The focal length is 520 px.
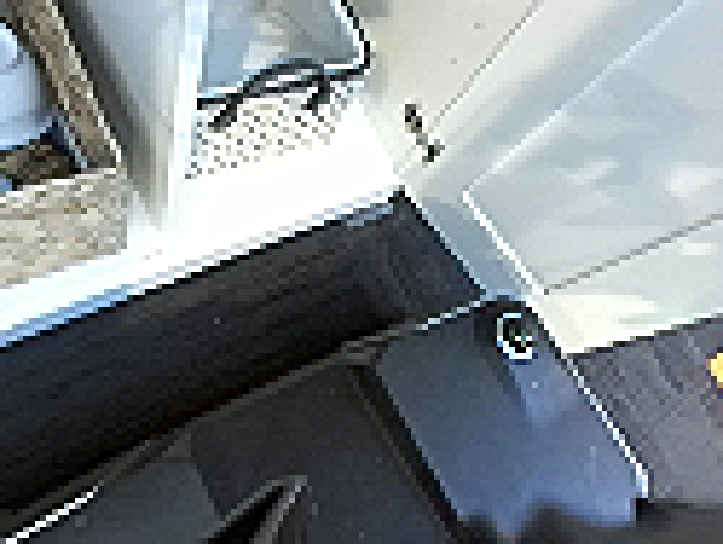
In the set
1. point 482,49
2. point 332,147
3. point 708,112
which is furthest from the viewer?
point 332,147

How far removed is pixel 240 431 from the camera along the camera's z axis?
512 millimetres

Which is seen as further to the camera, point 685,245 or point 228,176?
point 228,176

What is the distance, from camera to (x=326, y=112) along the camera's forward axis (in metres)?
0.708

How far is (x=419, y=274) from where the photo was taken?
0.927 metres

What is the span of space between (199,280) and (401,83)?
413 millimetres

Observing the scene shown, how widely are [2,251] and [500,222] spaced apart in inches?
23.07

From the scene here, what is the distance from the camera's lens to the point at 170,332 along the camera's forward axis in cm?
72.7

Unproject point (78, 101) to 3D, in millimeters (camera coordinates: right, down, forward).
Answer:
(-276, -166, 511)

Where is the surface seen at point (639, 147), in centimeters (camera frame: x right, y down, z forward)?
(28.3, -12.7, 52.5)

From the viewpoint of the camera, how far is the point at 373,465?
20.75 inches

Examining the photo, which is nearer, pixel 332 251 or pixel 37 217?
pixel 37 217

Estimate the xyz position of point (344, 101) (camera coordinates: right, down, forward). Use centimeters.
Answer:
(-2.3, -22.8, 70.1)

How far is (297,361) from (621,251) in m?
0.469

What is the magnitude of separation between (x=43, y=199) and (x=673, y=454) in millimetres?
1130

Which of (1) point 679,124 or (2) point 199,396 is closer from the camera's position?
(1) point 679,124

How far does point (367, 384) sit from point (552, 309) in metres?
0.328

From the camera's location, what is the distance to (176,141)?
17.78 inches

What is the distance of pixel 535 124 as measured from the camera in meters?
0.607

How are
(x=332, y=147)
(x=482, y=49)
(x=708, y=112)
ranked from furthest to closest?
(x=332, y=147) > (x=482, y=49) > (x=708, y=112)

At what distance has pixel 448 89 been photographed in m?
0.692

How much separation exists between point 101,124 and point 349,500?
1.383 ft

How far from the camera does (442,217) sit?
814 millimetres
